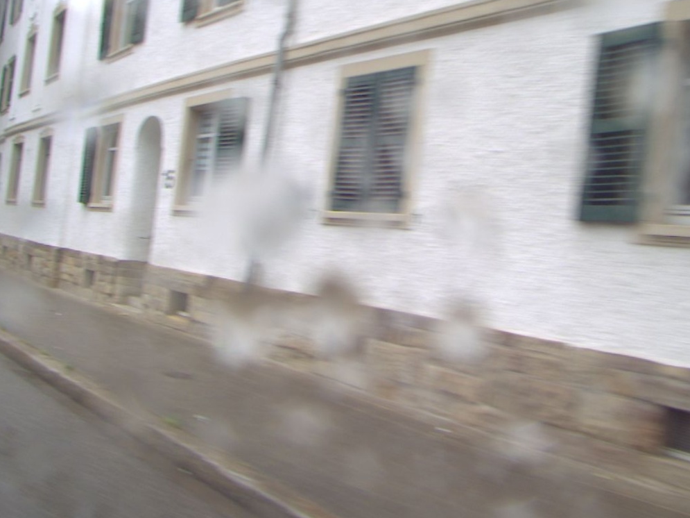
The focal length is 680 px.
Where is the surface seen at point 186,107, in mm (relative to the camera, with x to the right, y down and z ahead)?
(-2501, -2308, 11304)

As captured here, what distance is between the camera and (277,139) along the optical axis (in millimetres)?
9198

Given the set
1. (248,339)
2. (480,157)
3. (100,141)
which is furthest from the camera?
(100,141)

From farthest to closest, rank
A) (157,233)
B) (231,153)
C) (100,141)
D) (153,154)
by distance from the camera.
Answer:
(100,141) > (153,154) > (157,233) > (231,153)

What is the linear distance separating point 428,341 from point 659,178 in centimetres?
263

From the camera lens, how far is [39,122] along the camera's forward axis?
18.1m

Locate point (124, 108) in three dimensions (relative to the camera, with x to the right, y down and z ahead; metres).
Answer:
(-4.17, -2.76, 13.64)

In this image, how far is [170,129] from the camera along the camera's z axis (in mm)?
11775

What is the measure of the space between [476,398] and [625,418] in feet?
4.69

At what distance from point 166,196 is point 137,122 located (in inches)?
81.5

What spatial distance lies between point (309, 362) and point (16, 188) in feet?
51.8

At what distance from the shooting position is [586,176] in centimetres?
554

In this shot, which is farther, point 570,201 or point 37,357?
point 37,357

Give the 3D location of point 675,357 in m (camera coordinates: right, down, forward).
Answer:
(2.45, 0.70, 4.84)

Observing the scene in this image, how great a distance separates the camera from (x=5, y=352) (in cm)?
836

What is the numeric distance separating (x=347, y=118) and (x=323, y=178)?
2.51ft

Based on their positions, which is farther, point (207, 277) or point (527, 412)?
point (207, 277)

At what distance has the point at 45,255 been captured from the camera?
16415mm

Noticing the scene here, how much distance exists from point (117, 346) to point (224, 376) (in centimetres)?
212

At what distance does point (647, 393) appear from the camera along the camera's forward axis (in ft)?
16.1

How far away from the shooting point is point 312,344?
319 inches

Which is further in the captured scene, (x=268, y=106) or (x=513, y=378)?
(x=268, y=106)

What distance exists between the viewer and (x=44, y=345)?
28.2ft
